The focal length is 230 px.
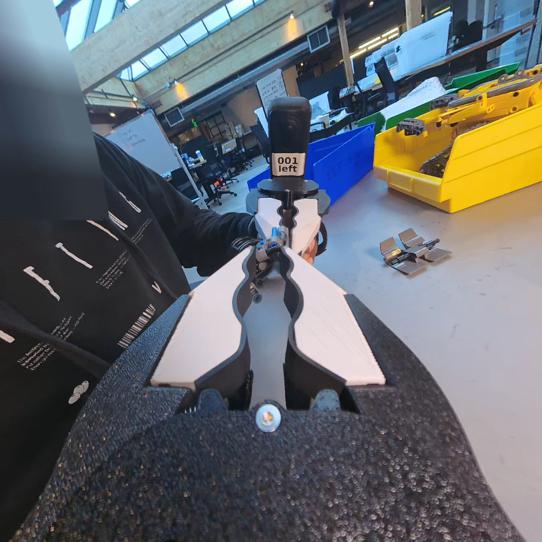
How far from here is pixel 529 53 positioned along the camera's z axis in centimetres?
354.0

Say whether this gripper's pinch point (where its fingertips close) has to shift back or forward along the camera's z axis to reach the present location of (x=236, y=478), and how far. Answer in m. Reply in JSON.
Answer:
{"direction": "back", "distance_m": 0.110}

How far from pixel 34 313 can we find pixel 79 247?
73mm

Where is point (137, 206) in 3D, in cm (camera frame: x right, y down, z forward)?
(-19.0, -9.2, 32.3)

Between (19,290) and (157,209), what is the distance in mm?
246

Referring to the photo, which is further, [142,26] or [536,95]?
[142,26]

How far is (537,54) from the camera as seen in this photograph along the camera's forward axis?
3494 mm

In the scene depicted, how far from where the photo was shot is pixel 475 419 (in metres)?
0.140

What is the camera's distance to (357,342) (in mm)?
74

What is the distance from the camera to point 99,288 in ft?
0.743

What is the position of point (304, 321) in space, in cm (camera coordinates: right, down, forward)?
(1.2, 1.8, 8.2)

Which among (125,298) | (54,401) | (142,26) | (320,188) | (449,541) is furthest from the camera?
(142,26)

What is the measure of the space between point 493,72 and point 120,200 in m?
0.854

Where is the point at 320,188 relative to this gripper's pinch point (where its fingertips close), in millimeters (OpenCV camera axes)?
(99, -152, 305)

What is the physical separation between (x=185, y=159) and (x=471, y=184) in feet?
16.004

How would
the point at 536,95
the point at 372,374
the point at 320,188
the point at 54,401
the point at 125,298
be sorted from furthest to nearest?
the point at 320,188 > the point at 536,95 > the point at 125,298 > the point at 54,401 > the point at 372,374

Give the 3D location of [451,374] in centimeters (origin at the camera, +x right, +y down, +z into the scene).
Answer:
(13.0, 7.5, 16.4)

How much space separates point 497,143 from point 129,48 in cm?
580.8

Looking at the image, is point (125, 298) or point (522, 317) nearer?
point (522, 317)

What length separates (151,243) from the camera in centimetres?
31.9

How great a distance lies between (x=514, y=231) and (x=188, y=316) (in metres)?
0.345

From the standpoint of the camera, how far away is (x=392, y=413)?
0.056m

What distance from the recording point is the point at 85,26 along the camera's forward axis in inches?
165.26

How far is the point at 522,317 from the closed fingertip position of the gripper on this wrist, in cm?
20.3

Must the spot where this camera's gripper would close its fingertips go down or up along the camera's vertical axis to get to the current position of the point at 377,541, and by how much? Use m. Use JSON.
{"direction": "down", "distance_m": 0.058}

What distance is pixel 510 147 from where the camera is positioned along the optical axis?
268mm

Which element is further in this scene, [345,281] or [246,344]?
[345,281]
